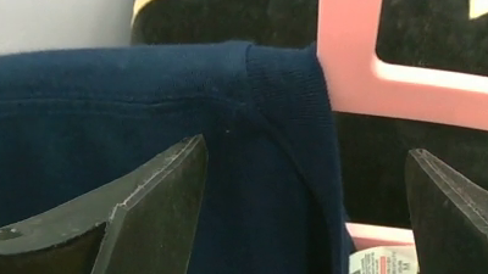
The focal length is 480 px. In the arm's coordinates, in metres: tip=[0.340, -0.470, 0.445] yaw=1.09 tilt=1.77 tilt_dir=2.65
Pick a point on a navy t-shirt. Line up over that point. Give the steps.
Navy t-shirt: pixel (15, 134)
Spot straight below the gripper: (303, 154)
Offset right in the picture ~ -0.096 m
Offset up in the picture ~ 0.006 m
Picture right, in the arm's axes = (cos(yaw), sin(yaw)) = (cos(1.09), sin(1.09)) = (0.462, 0.887)
Picture up, in the arm's axes = (-sin(yaw), cos(yaw)) = (-0.887, 0.462)
Move = offset right * picture right + offset up * picture up = -0.096 * (0.462, 0.887) + 0.006 * (-0.887, 0.462) = (-0.050, -0.082) m
New position = tip + move = (0.340, -0.470) + (-0.050, -0.082) = (0.290, -0.552) m
Length of the move = sqrt((-0.050)**2 + (-0.082)**2) = 0.096 m
Lined up to begin with (within 0.02 m)? 0.096 >= 0.02, so no
